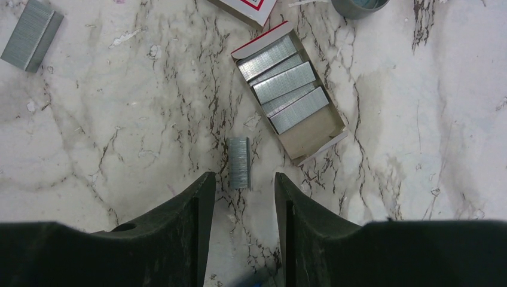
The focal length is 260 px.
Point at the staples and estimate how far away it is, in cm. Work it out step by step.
Location: (284, 89)
Edge pixels: (257, 95), (311, 70)
Apparent size = √((311 - 257)² + (95 - 70)²) = 60 px
True size ≈ 3.6 cm
Distance = focal length · true size / apparent size = 260 · 3.6 / 60 = 15.6 cm
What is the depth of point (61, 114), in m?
0.145
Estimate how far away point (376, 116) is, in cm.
17.3
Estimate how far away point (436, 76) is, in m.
0.175
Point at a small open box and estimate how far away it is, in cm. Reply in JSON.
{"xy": [317, 134], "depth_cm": 16.4}
